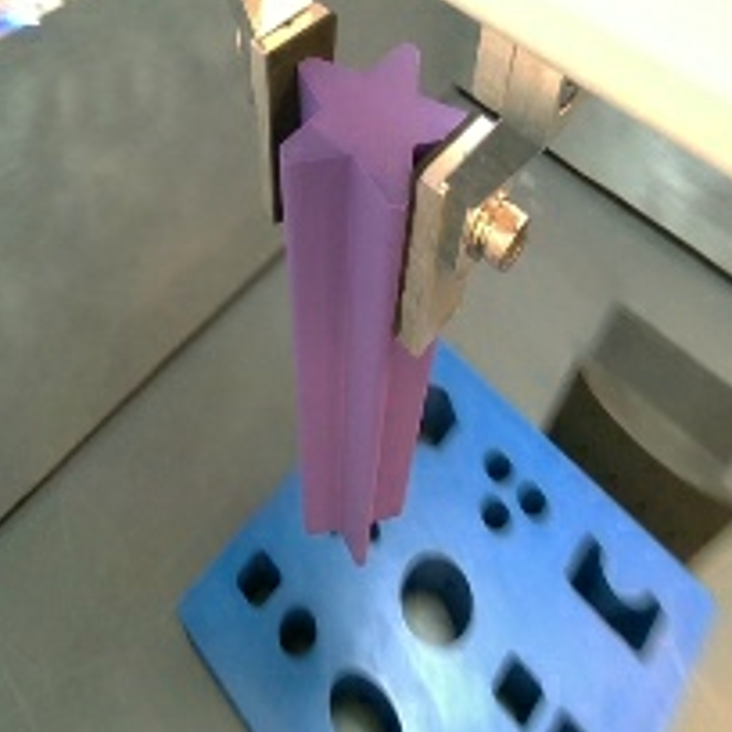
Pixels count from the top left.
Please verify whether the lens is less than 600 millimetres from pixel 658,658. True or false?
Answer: true
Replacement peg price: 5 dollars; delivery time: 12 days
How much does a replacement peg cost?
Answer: 5 dollars
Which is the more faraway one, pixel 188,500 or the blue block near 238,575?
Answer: pixel 188,500
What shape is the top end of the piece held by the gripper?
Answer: A star
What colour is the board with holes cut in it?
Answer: Blue
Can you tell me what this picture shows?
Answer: A metal gripper is holding a long purple star-shaped piece above a blue board with variously shaped holes.
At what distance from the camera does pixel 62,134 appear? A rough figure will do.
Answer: 393 millimetres
